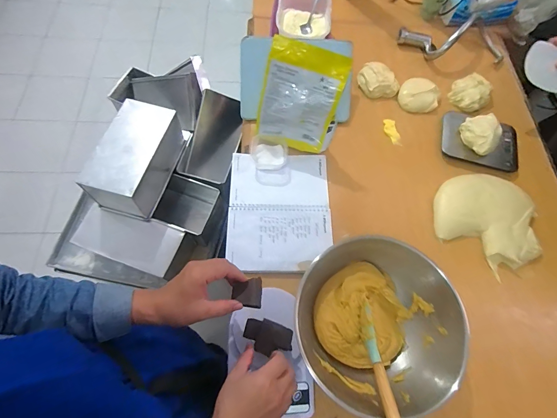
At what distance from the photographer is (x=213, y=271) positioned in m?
0.407

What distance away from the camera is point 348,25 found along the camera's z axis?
34.16 inches

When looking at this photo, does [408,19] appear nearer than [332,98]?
No

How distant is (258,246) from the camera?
604mm

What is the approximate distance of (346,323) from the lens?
519 millimetres

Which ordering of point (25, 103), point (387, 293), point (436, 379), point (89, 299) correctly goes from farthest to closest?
1. point (25, 103)
2. point (387, 293)
3. point (436, 379)
4. point (89, 299)

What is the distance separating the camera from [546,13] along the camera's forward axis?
84.0 cm

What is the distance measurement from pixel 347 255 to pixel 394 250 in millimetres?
85

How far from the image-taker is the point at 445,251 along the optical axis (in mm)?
675

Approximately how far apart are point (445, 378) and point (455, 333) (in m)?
0.073

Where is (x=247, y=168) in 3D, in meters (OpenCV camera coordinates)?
(-0.067, -0.090, 0.680)

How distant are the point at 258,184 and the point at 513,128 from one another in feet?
2.050

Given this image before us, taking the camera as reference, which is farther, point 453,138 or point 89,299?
point 453,138

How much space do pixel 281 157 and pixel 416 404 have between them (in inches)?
20.01

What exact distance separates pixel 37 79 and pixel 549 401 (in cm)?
229.8

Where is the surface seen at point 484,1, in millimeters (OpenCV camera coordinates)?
(549, -553, 824)

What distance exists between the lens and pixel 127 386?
29.0 centimetres

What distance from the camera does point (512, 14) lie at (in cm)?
89.4

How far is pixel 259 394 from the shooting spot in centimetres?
37.5

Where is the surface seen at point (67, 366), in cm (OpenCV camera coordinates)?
(-15.9, 11.9, 23.3)

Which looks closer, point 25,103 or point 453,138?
point 453,138

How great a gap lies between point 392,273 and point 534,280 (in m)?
0.311

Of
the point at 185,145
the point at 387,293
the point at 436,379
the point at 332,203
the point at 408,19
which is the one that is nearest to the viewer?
the point at 436,379
